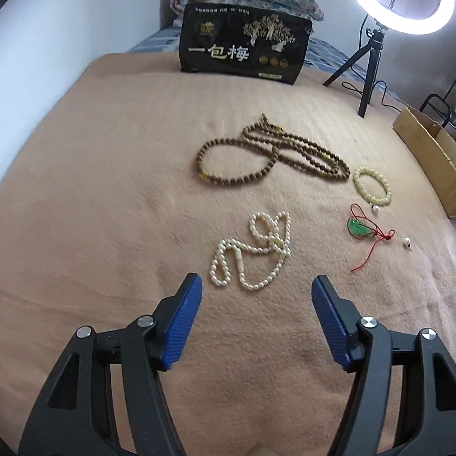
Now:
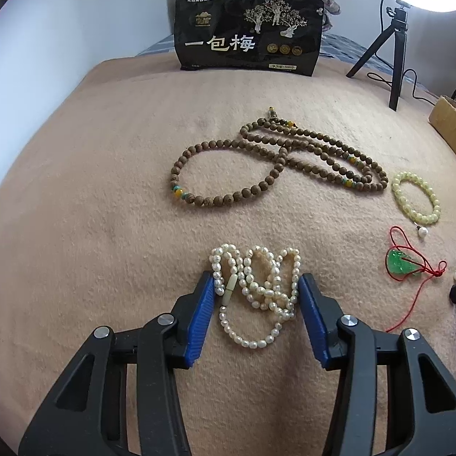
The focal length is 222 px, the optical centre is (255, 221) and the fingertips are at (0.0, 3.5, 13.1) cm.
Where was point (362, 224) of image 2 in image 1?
[330, 201]
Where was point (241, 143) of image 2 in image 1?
[244, 141]
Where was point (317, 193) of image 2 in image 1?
[299, 179]
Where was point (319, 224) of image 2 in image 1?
[301, 199]
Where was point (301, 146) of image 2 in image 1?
[287, 146]
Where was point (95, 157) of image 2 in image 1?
[121, 145]
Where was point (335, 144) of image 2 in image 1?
[312, 145]
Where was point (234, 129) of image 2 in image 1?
[237, 130]
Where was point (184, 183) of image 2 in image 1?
[206, 168]
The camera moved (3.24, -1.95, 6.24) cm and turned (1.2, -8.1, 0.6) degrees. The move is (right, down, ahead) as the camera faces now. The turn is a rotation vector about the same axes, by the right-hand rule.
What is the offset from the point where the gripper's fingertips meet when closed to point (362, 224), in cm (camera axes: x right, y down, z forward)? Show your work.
In image 1: (330, 201)
Lens distortion: too large to triangulate
Estimated depth ≈ 14.4 cm
Right of the camera ≈ 7.6 cm
Down from the camera ≈ 0.2 cm
Offset = (right, down, depth) − fingertips = (7.6, 0.2, 14.4) − (0.0, 3.5, 13.1) = (7.6, -3.3, 1.3) cm
Would the fingertips close on that exact spot? no
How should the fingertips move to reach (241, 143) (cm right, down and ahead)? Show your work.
In image 1: (244, 141)
Lens distortion: small
Corrected for the turn = (244, 141) rotated by (-1.2, 8.1, -0.6) degrees = (275, 146)
Parallax in x = 275 − 241 = 34 px
Pixels from centre = 275 − 255 = 20 px
Depth = (focal length × move right − pixels from centre × move ahead) ÷ parallax = (222 × 3.24 − 20 × 6.24) ÷ 34 = (719.28 − 124.8) ÷ 34 = 594.48 ÷ 34 = 17.5 cm
Right of the camera ≈ -1.1 cm
Down from the camera ≈ -6.5 cm
Offset = (right, down, depth) − fingertips = (-1.1, -6.5, 17.5) − (0.0, 3.5, 13.1) = (-1.1, -10.0, 4.4) cm
Would the fingertips close on that exact spot? no
